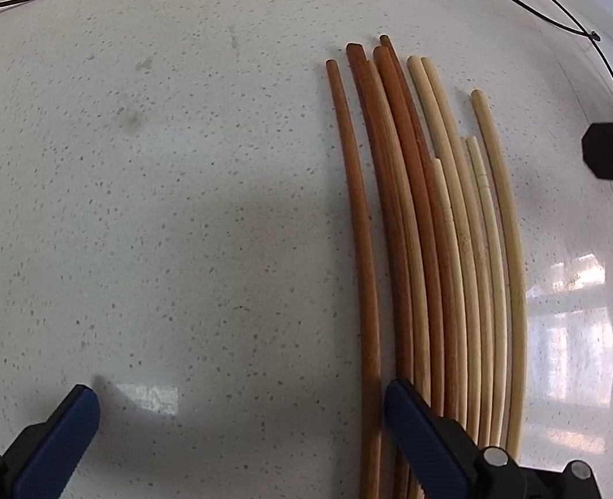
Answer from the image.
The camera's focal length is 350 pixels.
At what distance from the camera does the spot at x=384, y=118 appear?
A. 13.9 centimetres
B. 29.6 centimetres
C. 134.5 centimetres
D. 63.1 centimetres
A
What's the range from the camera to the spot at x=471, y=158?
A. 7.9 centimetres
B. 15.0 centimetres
B
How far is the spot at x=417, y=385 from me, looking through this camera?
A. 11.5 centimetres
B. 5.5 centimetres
A
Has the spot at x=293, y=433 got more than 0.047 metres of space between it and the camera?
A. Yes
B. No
A
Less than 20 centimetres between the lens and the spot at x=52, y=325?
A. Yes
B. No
A
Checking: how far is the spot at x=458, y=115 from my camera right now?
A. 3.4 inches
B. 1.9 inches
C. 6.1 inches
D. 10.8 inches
C
